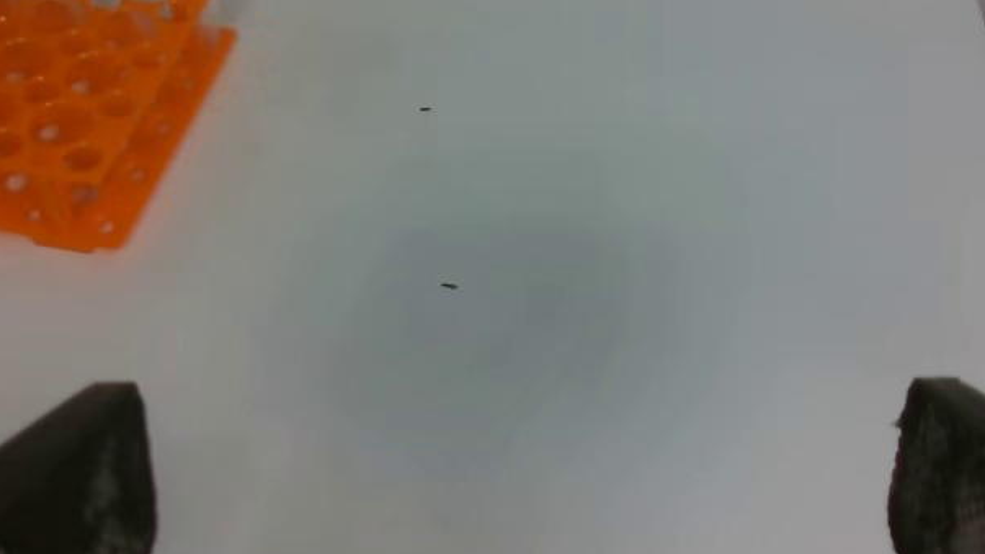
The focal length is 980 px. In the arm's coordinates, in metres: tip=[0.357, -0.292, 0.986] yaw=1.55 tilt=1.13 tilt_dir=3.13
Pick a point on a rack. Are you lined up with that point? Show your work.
Rack: at (66, 97)
Going straight down, the gripper lands: below the picture
Gap right in the picture ≈ -0.206 m
Gap up in the picture ≈ 0.298 m
Picture right, in the arm's axes = (cos(yaw), sin(yaw)) = (cos(1.55), sin(1.55)) = (0.021, 1.000)
Picture up, in the arm's axes = (-sin(yaw), cos(yaw)) = (-1.000, 0.021)
Move = gap right × picture right + gap up × picture up = -0.206 × (0.021, 1.000) + 0.298 × (-1.000, 0.021) = (-0.302, -0.200) m
New position = tip + move = (0.357, -0.292) + (-0.302, -0.200) = (0.055, -0.492) m
Length of the move = √((-0.302)² + (-0.200)²) = 0.362 m
Lined up (within 0.02 m)? 0.362 ≥ 0.02, so no
